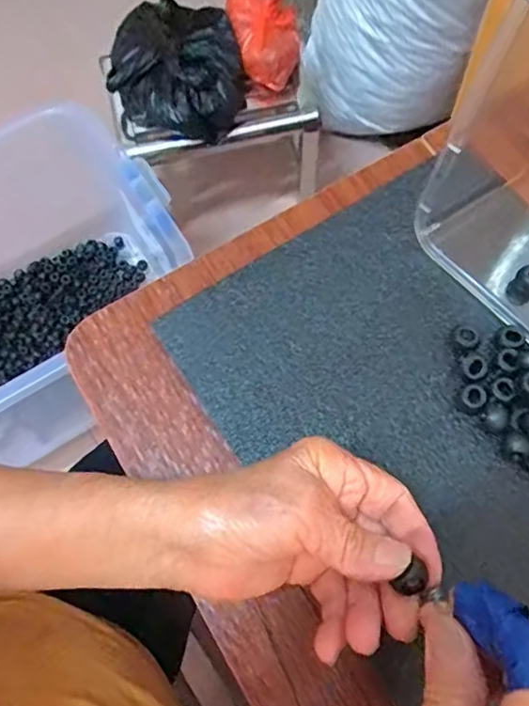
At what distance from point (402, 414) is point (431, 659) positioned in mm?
143

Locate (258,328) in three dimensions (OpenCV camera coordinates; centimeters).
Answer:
(-0.3, -1.5, 34.9)

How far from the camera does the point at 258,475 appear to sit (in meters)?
0.24

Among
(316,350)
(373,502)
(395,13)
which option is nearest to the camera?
(373,502)

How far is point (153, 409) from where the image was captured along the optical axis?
34.9 cm

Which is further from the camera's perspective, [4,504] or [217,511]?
[4,504]

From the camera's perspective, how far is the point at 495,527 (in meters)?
0.31

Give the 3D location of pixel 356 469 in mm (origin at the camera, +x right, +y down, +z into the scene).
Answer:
(43, 54, 257)

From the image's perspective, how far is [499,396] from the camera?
31.4cm

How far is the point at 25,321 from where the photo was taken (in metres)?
0.94

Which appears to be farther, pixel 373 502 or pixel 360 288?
pixel 360 288

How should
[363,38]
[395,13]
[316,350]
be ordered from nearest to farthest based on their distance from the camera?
[316,350]
[395,13]
[363,38]

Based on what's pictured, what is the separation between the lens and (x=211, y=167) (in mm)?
1096

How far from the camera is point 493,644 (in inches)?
7.70

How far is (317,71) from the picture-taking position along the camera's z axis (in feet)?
3.16

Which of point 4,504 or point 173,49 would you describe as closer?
point 4,504

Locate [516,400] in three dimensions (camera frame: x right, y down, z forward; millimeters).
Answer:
(142, 27, 310)

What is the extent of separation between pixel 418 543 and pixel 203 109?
2.244ft

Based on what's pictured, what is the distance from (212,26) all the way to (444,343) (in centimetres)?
68.2

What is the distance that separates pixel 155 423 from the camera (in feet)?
1.14

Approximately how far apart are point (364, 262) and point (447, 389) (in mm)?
98

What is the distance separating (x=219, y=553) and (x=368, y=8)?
811 millimetres

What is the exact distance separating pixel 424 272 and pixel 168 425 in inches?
7.37
